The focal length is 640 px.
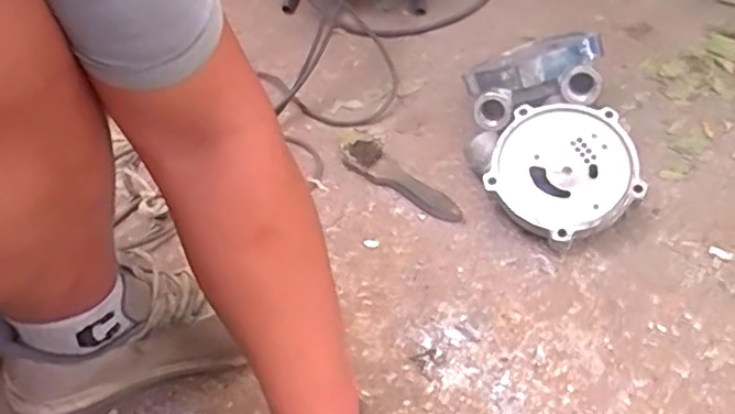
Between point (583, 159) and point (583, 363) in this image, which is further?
point (583, 159)

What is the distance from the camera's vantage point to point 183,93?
0.35 m

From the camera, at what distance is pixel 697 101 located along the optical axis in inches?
34.35

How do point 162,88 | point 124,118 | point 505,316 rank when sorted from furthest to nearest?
point 505,316
point 124,118
point 162,88

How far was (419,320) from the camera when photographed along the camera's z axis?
709 millimetres

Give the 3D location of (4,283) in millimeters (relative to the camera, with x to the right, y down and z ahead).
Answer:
(-216, 45, 398)

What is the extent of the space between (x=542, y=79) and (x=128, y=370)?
0.57m

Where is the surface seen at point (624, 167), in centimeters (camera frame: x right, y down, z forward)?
(29.7, -4.5, 72.8)

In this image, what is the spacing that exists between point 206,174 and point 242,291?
8.4 centimetres

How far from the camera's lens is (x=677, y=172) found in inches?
31.40

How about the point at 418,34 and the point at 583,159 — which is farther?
the point at 418,34

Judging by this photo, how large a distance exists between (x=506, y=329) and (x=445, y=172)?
0.25 metres

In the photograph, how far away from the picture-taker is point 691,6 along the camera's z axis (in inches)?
39.90

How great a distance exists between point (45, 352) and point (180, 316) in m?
0.12

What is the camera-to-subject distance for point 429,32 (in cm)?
104.7

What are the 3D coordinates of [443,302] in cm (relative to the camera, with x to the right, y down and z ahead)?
(8.6, 10.6, 71.9)

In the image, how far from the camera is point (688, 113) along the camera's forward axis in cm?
86.2

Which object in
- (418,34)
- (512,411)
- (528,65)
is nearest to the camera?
(512,411)

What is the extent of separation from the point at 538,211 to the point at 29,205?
1.728 feet

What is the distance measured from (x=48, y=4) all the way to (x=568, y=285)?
23.21 inches

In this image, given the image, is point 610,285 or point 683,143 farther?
point 683,143

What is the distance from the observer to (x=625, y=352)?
25.83 inches

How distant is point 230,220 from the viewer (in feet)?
1.31
